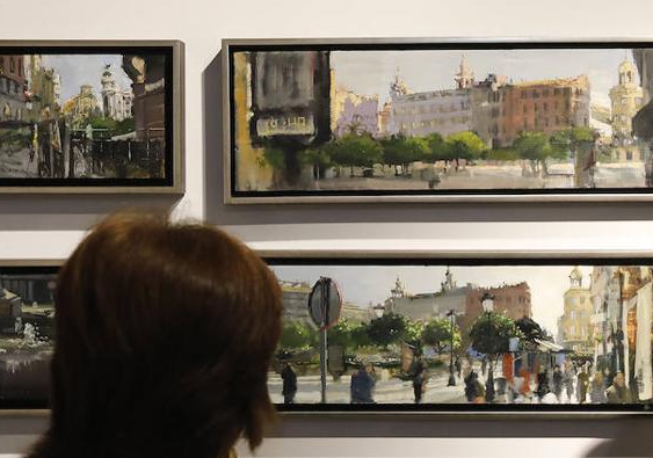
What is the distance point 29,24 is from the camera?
1.81 meters

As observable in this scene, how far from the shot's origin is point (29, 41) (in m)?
1.78

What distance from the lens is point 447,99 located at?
1739 mm

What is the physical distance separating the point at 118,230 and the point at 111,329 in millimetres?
94

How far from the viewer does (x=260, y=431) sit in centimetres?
95

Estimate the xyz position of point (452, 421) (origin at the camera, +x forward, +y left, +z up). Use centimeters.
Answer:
(176, -22, -34)

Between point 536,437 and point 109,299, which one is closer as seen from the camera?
point 109,299

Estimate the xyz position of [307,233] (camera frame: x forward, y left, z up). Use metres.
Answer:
(1.78, 0.03, -0.01)

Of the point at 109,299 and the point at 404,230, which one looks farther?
the point at 404,230

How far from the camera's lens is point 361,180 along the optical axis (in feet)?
5.73

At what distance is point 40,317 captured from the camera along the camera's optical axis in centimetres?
179

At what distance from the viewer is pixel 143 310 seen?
89cm

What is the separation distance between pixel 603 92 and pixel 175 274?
1061mm

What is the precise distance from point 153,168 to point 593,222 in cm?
77

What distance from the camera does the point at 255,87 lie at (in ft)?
5.74

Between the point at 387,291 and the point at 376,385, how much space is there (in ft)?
0.54

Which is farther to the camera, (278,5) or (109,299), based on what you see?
(278,5)

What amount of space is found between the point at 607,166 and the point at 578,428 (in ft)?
1.52

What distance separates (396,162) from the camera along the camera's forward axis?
5.72 feet

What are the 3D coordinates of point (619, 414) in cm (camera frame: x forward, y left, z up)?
(171, -51, -32)

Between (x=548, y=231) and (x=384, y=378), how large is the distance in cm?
39
